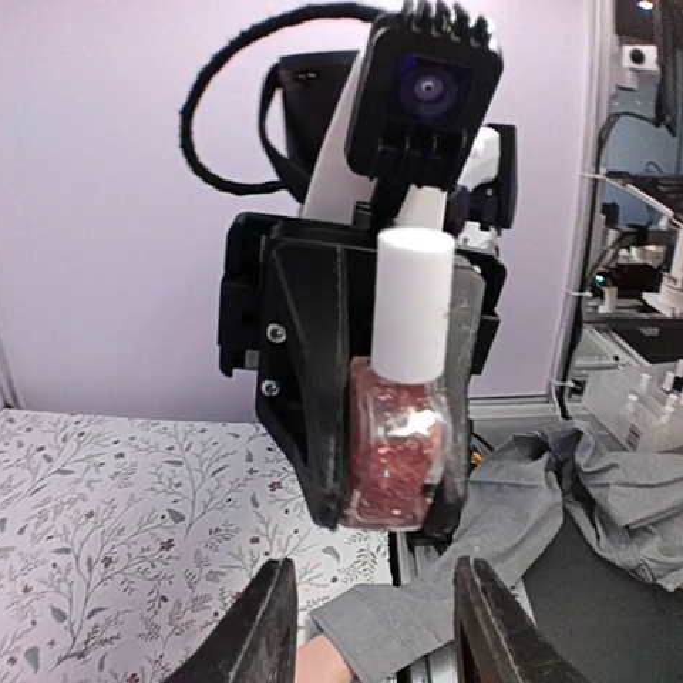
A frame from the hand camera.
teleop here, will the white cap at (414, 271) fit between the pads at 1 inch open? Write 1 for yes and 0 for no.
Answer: 1
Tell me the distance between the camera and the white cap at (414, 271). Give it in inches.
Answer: 3.6 inches
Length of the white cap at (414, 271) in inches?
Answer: 1.3 inches
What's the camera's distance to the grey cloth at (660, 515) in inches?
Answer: 18.1 inches
